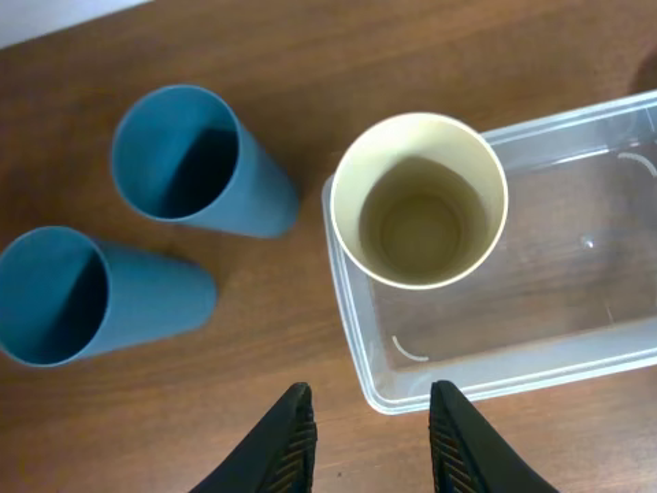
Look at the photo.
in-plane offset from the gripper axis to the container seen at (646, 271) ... Right 0.24 m, then down 0.12 m.
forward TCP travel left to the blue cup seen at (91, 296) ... 0.24 m.
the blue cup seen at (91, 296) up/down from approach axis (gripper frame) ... Down 0.13 m.
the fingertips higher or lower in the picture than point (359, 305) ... Lower.
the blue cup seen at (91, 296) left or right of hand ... Left.
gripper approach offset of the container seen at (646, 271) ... 0.28 m.
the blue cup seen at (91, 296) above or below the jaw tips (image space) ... Above.
